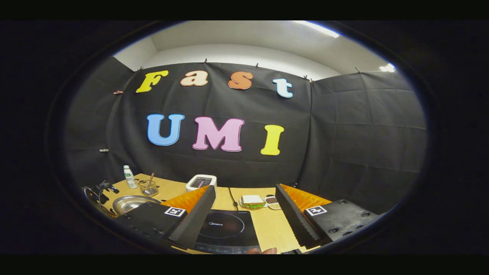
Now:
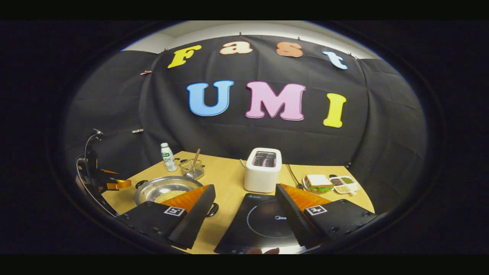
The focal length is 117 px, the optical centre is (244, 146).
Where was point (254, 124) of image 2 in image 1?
[199, 155]
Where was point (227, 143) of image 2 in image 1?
[178, 170]
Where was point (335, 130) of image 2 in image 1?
[273, 157]
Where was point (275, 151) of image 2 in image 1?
[212, 177]
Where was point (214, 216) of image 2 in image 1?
hidden
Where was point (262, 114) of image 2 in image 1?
[205, 146]
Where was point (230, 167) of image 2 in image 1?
[179, 189]
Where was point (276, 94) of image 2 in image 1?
[218, 128]
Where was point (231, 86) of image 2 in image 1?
[182, 120]
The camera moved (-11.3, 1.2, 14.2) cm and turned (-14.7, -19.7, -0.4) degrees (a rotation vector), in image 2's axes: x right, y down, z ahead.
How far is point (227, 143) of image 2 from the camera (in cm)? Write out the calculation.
Match in image 1: (178, 170)
Lens distortion: too large to triangulate
Estimated depth ~ 83.0 cm
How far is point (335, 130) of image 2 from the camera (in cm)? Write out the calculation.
Match in image 1: (273, 157)
Lens distortion: too large to triangulate
Estimated depth ~ 60.2 cm
